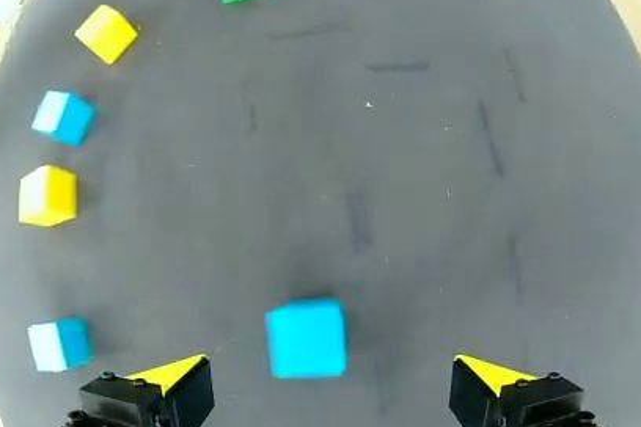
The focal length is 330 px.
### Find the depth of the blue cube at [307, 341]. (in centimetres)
13.5 centimetres

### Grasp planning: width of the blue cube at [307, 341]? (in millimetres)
32 millimetres

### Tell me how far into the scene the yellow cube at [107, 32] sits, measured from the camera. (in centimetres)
14.9 centimetres

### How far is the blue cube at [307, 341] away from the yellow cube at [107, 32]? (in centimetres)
23.9 centimetres

